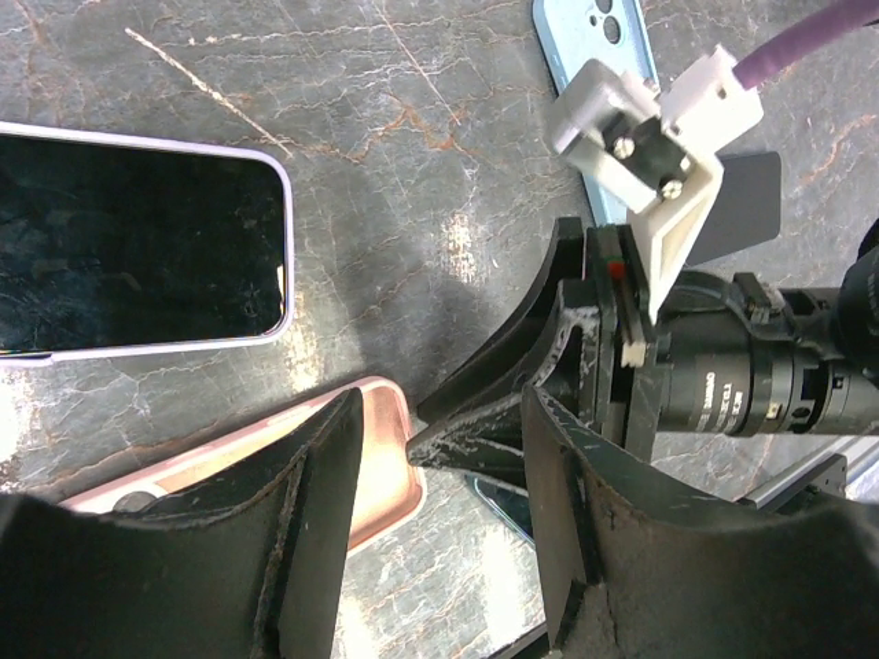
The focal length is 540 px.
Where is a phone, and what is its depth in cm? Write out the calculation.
Position in the image: (144, 246)
Edge pixels: (146, 139), (146, 352)
Size in pixels = 352 - 139 = 213 px
Physical size: about 7.5 cm
Depth = focal length * physical size / size in pixels = 540 * 7.5 / 213 = 19.0 cm
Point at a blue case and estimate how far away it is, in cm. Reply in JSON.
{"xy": [572, 26], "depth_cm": 29.9}
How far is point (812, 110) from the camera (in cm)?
47.2
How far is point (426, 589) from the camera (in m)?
0.291
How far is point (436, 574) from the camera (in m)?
0.293
